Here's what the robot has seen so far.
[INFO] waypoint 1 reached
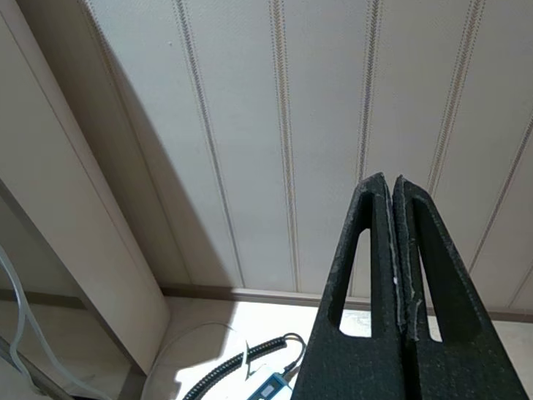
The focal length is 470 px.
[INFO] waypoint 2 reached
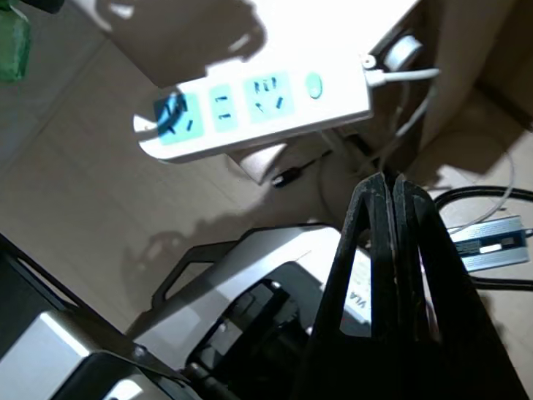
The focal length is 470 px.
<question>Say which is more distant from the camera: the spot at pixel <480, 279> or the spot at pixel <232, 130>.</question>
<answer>spot at pixel <480, 279></answer>
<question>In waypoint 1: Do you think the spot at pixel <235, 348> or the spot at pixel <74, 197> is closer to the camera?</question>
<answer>spot at pixel <74, 197></answer>
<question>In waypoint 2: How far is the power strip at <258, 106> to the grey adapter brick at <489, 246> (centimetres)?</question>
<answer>80.4</answer>
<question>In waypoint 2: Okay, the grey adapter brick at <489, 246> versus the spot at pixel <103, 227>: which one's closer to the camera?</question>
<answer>grey adapter brick at <489, 246></answer>
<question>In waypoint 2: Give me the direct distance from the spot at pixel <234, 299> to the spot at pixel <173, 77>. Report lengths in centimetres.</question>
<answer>50.5</answer>
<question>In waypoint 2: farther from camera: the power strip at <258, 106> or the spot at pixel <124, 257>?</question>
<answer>spot at pixel <124, 257></answer>
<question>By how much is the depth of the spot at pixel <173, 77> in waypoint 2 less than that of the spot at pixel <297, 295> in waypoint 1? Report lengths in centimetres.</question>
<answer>74.9</answer>
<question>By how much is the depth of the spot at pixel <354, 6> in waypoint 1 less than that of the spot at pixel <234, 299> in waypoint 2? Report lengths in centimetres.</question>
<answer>24.2</answer>
